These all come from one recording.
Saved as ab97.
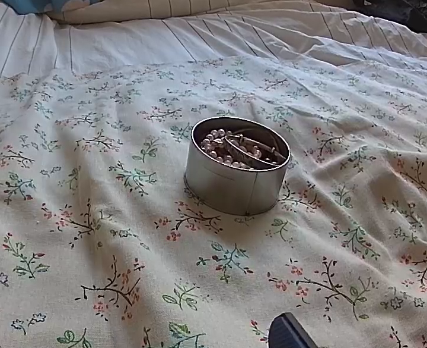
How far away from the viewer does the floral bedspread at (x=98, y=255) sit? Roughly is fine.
0.27m.
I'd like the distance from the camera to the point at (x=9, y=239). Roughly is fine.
0.27m.
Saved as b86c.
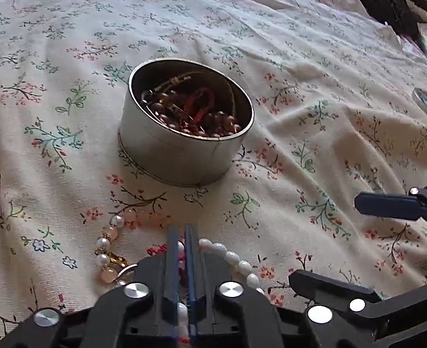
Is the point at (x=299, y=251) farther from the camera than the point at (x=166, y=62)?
No.
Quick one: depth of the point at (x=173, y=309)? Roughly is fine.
0.07m.
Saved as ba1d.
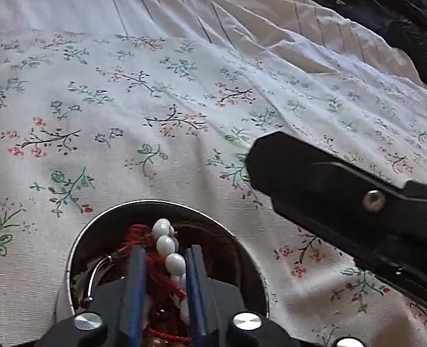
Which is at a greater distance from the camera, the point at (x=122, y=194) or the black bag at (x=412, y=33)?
The black bag at (x=412, y=33).
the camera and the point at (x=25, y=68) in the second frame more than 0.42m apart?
No.
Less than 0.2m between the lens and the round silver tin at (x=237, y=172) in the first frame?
No.
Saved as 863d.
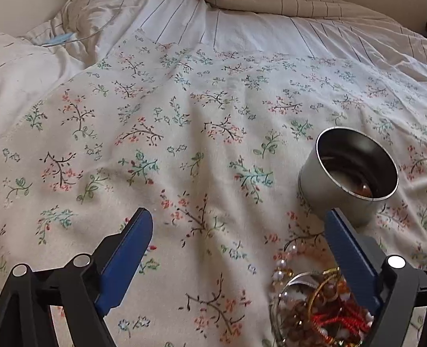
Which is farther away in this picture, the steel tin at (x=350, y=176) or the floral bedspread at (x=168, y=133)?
The floral bedspread.
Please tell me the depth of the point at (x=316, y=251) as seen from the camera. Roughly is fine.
0.20m.
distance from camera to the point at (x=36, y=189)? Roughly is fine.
0.21m.
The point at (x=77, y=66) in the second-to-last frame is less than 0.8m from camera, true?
Yes.
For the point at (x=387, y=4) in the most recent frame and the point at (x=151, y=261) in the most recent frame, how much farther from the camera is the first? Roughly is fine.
0.49m.
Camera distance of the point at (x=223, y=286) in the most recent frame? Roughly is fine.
0.17m.
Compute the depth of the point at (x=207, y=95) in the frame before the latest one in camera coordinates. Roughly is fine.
0.37m.
